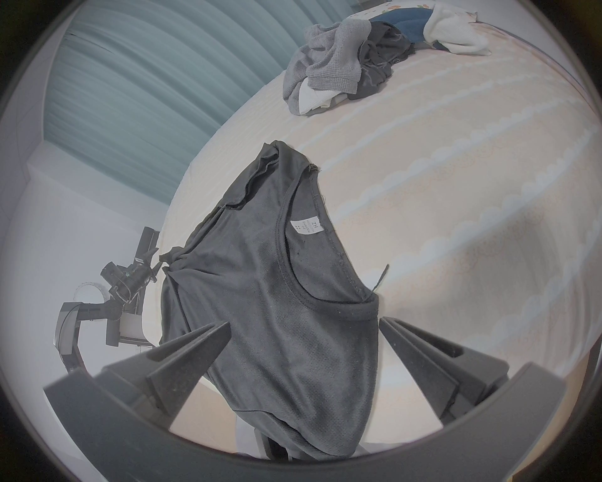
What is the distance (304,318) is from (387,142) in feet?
0.694

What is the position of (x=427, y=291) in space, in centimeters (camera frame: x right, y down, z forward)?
(9.3, 3.7, 9.7)

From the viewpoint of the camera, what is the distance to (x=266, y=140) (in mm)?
342

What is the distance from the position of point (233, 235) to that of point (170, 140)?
76.33 inches

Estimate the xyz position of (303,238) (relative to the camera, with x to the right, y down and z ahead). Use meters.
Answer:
(0.004, -0.003, 0.180)

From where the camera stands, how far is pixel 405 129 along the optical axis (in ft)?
0.486

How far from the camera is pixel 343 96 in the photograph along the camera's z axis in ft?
0.739

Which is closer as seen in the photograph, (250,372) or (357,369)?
(357,369)

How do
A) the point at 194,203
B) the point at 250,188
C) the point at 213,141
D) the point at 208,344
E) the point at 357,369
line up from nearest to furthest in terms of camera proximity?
the point at 208,344 < the point at 357,369 < the point at 250,188 < the point at 194,203 < the point at 213,141

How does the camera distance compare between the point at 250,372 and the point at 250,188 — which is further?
the point at 250,188

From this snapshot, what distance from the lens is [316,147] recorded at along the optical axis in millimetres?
226

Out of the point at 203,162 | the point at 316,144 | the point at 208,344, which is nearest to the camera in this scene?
the point at 208,344

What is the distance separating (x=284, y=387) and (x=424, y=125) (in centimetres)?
32.0

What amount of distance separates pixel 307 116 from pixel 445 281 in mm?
353

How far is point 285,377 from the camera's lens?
0.422 feet

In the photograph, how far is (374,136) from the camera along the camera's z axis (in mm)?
171

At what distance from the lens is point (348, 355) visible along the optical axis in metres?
0.110

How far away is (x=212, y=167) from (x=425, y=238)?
71.3cm

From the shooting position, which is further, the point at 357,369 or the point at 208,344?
the point at 357,369

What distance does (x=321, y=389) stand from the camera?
0.106 m

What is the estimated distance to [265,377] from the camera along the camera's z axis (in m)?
0.139

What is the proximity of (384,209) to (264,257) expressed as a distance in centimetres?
14.3

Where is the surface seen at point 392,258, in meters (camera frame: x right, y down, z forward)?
(0.075, 0.014, 0.121)
